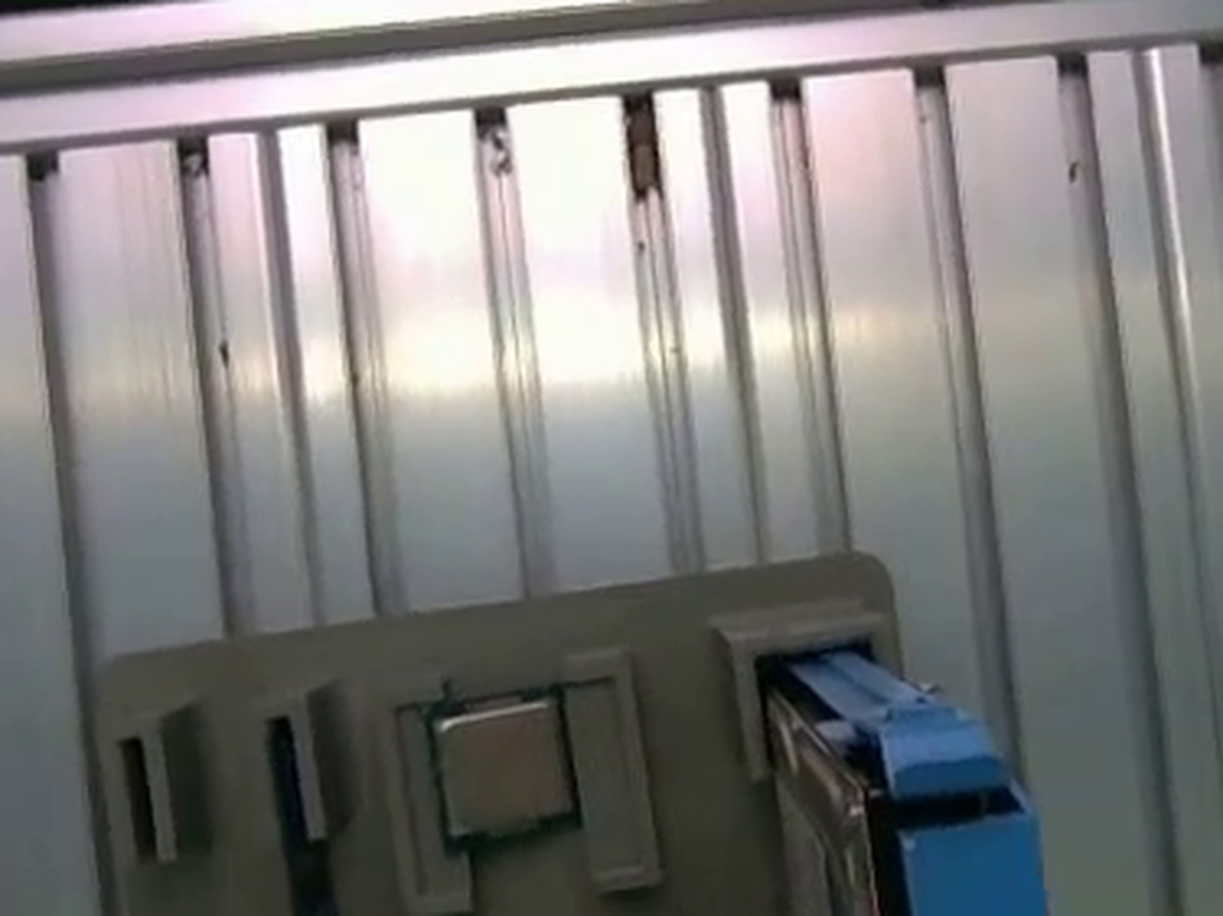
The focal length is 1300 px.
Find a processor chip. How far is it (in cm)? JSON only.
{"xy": [503, 770], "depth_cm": 32.5}
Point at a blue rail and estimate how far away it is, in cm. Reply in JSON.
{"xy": [950, 858], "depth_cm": 18.6}
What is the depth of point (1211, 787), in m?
0.351
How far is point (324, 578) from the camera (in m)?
0.342
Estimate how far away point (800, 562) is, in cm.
34.1
